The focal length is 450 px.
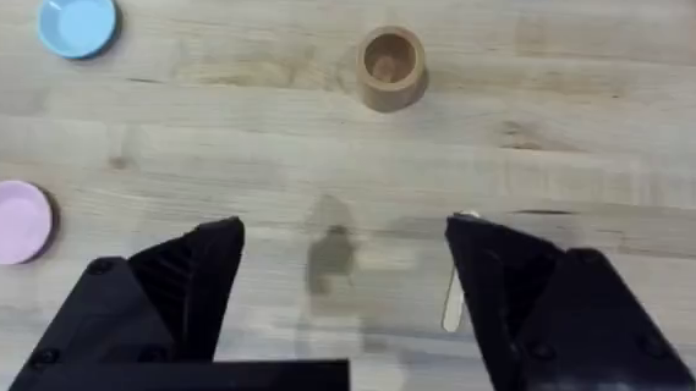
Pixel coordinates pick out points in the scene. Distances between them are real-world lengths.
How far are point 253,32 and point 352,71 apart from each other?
10.7 cm

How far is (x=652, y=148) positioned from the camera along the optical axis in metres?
0.42

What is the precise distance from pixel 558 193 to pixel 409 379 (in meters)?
0.22

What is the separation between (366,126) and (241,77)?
0.13 metres

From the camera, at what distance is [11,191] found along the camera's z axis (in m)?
0.42

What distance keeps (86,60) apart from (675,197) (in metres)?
0.58

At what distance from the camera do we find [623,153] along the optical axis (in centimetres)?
41.8

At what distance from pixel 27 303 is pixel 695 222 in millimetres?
620

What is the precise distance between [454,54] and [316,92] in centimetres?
13.9

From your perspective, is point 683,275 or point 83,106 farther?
point 83,106

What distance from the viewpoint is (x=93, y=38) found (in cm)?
44.1

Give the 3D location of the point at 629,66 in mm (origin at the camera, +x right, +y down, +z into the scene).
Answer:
(267, -123, 428)

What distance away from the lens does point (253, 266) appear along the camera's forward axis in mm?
414

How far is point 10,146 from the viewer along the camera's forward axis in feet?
1.43

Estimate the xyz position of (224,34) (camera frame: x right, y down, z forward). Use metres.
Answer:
(-0.123, -0.160, 0.443)

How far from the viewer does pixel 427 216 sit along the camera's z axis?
0.41 m

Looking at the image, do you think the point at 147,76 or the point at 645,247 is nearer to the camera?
the point at 645,247

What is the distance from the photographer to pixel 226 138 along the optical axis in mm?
429

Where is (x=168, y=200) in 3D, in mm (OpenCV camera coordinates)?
(-171, 5, 424)

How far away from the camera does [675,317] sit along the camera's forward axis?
15.73 inches
